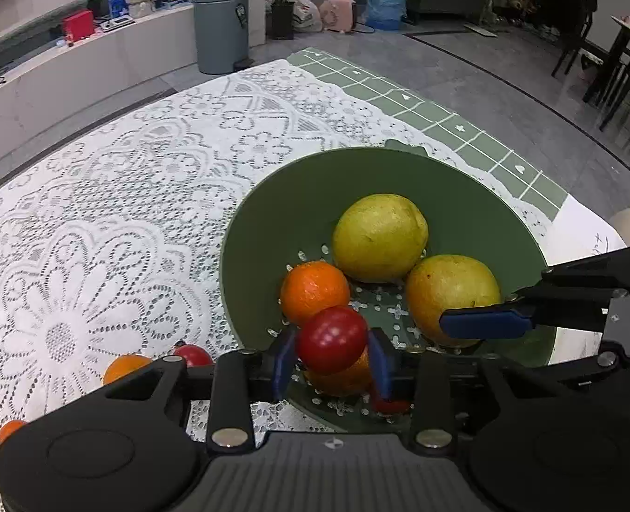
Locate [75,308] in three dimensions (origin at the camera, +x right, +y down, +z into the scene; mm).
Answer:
(-200, 44, 237)

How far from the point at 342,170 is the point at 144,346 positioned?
7.60 inches

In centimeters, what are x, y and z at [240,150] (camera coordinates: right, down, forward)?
(-8.3, -11.6, 36.4)

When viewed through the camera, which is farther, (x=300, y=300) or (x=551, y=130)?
(x=551, y=130)

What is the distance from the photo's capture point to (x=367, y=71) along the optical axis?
1.713ft

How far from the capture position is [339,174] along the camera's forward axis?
0.797ft

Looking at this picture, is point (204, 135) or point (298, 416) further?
point (204, 135)

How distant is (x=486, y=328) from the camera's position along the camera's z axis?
0.163 metres

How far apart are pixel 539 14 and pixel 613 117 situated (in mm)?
2610

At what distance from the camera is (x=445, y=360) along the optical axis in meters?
0.097

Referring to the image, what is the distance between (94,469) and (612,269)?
197 mm

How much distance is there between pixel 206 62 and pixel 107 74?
18.57 inches

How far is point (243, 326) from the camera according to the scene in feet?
0.533

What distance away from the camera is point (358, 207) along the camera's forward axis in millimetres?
231

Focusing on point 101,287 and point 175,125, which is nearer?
point 101,287

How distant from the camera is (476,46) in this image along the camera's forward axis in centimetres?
204.3

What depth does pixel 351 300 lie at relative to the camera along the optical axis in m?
0.259

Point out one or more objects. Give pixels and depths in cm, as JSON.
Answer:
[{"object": "grey bin", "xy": [220, 27], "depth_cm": 121.6}, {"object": "green perforated bowl", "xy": [284, 222], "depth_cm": 22.9}, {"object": "red tomato", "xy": [331, 339], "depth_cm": 14.2}]
